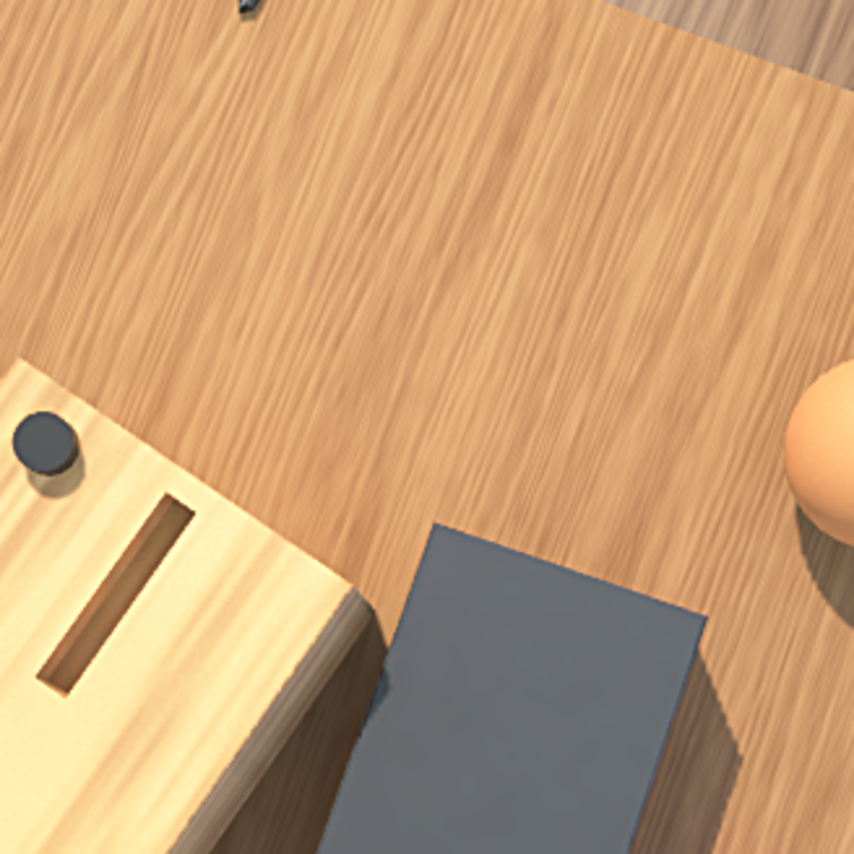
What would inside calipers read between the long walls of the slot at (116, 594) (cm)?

0.8 centimeters.

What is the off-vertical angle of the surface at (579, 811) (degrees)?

90°.

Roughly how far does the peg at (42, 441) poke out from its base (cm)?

0.6 centimeters.

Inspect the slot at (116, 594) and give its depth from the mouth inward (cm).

1.1 centimeters.

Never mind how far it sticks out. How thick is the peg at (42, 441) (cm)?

1.2 centimeters.

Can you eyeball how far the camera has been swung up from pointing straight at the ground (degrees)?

10°.

